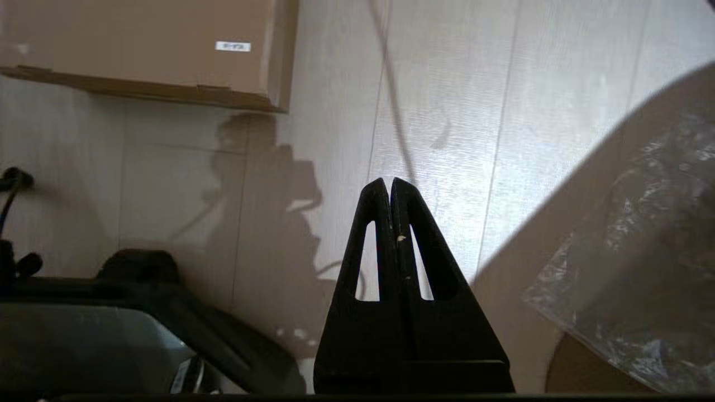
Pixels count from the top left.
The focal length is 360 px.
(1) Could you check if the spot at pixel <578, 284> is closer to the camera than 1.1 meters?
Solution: yes
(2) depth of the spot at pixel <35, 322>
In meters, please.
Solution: Somewhere near 0.359 meters.
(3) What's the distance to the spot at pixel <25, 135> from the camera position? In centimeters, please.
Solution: 56.3 centimeters or so.
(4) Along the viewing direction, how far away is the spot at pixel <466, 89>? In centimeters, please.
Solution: The depth is 56.1 centimeters.
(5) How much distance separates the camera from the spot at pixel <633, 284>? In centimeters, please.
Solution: I'd estimate 57.6 centimeters.
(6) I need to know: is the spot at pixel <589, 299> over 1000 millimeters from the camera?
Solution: no
